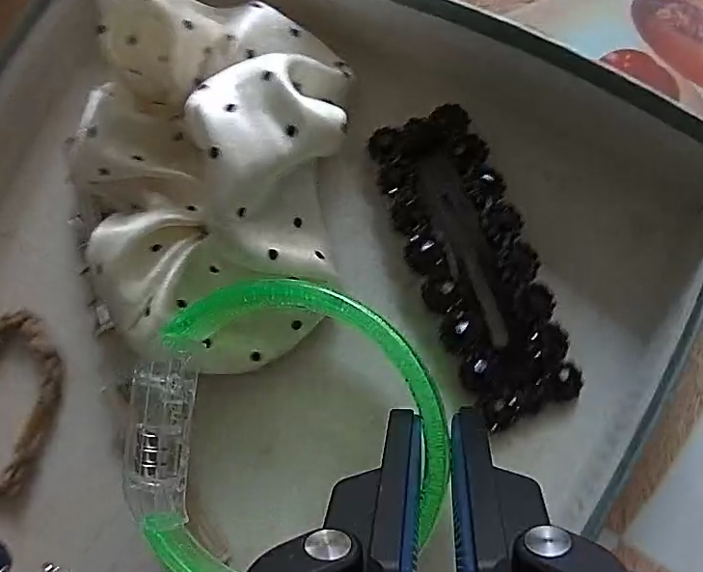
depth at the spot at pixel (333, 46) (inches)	6
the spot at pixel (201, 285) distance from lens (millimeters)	140
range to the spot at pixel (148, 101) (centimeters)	14
